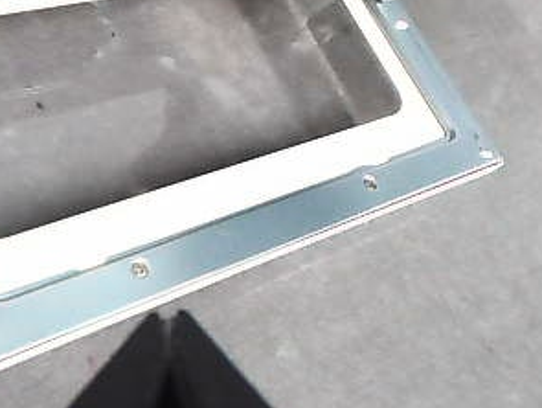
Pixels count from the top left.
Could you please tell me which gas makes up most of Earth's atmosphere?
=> Nitrogen
Can you tell if the surface at <136, 15> is more than 8.3 in away from the camera?
=> yes
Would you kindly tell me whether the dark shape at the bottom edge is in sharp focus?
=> No, it's blurry
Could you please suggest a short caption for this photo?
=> Metal-edged frame on a grey surface
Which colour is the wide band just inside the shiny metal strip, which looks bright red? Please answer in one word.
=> White
